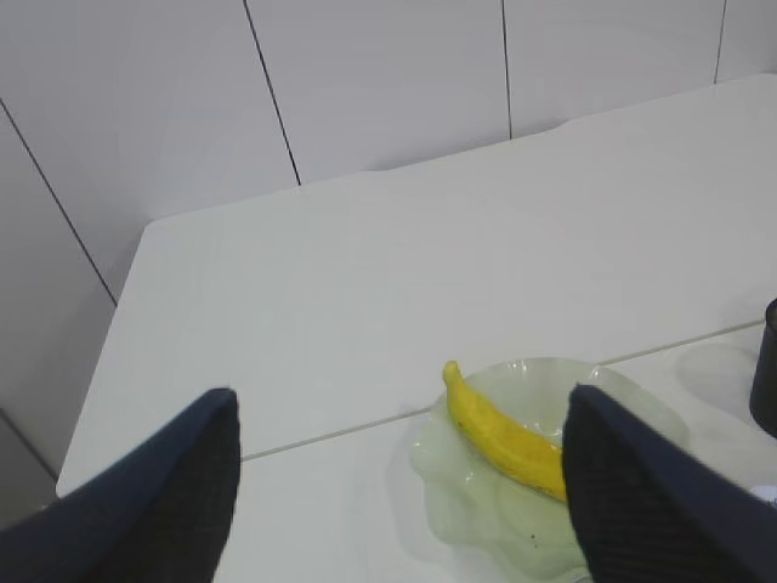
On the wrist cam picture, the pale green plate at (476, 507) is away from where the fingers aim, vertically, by 28.9 centimeters down.
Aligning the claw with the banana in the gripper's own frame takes 10.4 centimeters to the right and 25.1 centimeters down.
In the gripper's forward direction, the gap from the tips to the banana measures 31.6 centimeters.
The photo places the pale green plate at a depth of 49.9 centimeters.
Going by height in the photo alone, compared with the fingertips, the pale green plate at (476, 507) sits lower.
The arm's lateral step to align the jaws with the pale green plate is 6.8 centimeters to the right.
